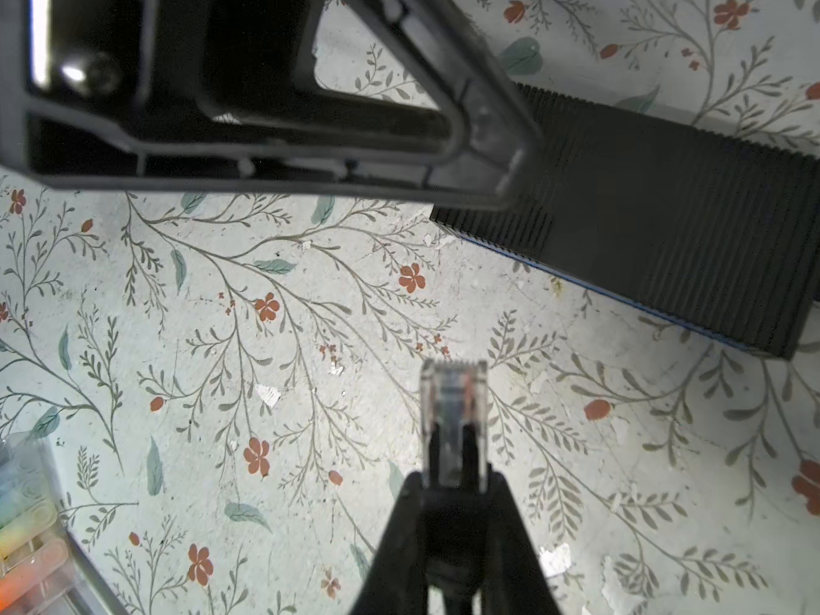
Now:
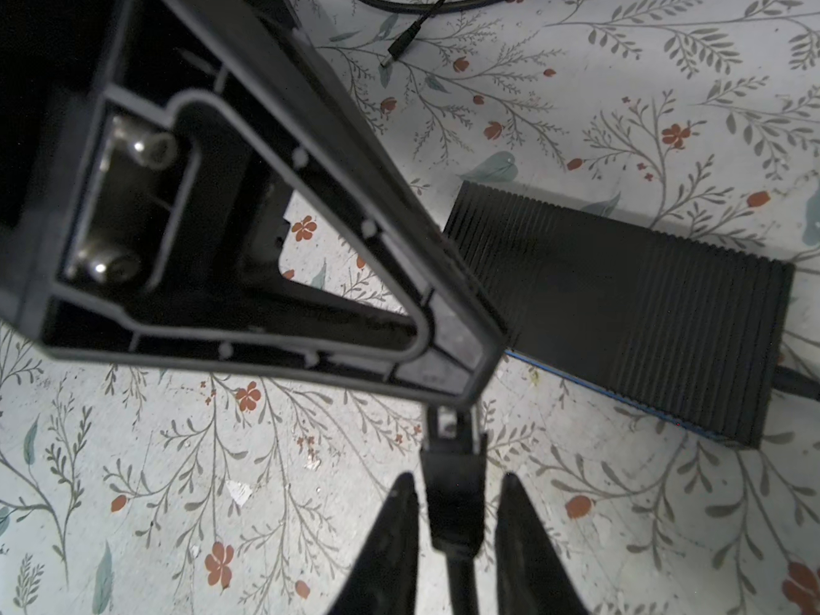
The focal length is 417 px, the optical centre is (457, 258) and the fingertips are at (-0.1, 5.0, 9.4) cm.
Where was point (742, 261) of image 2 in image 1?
[794, 162]
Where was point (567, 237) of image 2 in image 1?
[597, 134]
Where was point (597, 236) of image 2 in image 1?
[631, 133]
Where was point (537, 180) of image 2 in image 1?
[565, 72]
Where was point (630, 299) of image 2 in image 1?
[665, 206]
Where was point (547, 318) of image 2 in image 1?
[572, 225]
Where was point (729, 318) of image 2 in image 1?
[775, 226]
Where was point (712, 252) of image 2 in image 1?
[759, 152]
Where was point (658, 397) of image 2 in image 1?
[688, 309]
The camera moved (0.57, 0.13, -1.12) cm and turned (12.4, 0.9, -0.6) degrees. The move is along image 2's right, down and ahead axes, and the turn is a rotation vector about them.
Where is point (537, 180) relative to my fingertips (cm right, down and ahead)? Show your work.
Same point in image 1: (565, 72)
Lens distortion: small
Without the rotation = (565, 72) rotated by (-12.4, -0.9, 0.6) degrees = (552, 174)
Disparity in x = 552 - 537 = 15 px
Pixels from centre = 552 - 457 = 95 px
Depth = (focal length * move right - pixels from centre * move ahead) / disparity = (417 * 0.57 - 95 * (-1.12)) / 15 = (237.69 - (-106.4)) / 15 = 344.09 / 15 = 22.9 cm
Right of the camera ~ 4.4 cm
Down from the camera ~ -4.0 cm
From the fingertips = (right, down, depth) - fingertips = (4.4, -4.0, 22.9) - (-0.1, 5.0, 9.4) = (4.5, -9.0, 13.5) cm
Would closing now pinch that exact spot? no
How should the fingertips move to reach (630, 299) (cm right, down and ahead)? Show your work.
Same point in image 1: (665, 206)
Lens distortion: small
Without the rotation = (665, 206) rotated by (-12.4, -0.9, 0.6) degrees = (656, 299)
Disparity in x = 656 - 630 = 26 px
Pixels from centre = 656 - 457 = 199 px
Depth = (focal length * move right - pixels from centre * move ahead) / disparity = (417 * 0.57 - 199 * (-1.12)) / 26 = (237.69 - (-222.88)) / 26 = 460.57 / 26 = 17.7 cm
Right of the camera ~ 7.4 cm
Down from the camera ~ 1.6 cm
From the fingertips = (right, down, depth) - fingertips = (7.4, 1.6, 17.7) - (-0.1, 5.0, 9.4) = (7.5, -3.4, 8.3) cm
Would closing now pinch that exact spot? no
